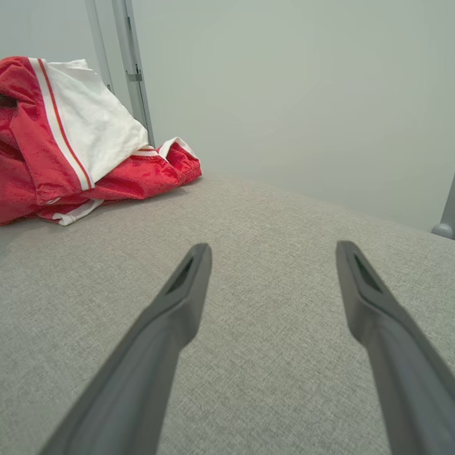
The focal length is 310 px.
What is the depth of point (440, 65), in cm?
53.9
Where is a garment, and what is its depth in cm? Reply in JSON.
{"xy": [66, 158], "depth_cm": 36.3}
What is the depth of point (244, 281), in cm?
26.8
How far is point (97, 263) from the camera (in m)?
0.299
